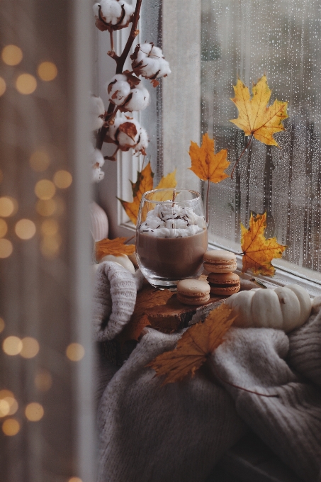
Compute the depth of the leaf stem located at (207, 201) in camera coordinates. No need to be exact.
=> approx. 94 cm
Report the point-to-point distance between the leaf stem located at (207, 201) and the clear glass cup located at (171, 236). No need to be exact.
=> approx. 14 cm
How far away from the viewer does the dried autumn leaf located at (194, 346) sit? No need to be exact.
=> approx. 72 cm
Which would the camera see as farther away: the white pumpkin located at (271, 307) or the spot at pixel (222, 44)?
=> the spot at pixel (222, 44)
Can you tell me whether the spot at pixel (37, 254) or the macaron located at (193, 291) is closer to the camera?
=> the spot at pixel (37, 254)
